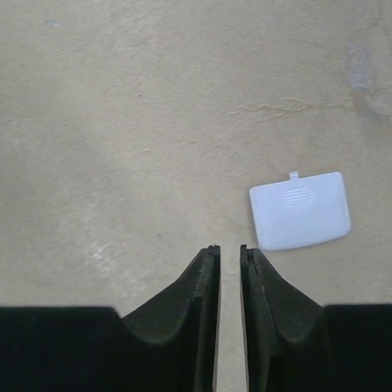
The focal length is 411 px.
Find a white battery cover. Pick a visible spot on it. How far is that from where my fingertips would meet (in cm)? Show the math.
Where the fingertips would meet: at (231, 244), depth ≈ 14.8 cm
White battery cover: at (301, 212), depth ≈ 21.4 cm
Forward = object depth - fingertip depth = 21.4 - 14.8 = 6.6 cm
Right of the fingertips ≈ 3.5 cm
Down from the fingertips ≈ -0.5 cm
Distance = sqrt(forward^2 + right^2 + down^2) = sqrt(6.6^2 + 3.5^2 + (-0.5)^2) = 7.5 cm
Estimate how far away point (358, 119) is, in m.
0.21
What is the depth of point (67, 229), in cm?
20.9
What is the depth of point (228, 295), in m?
0.22
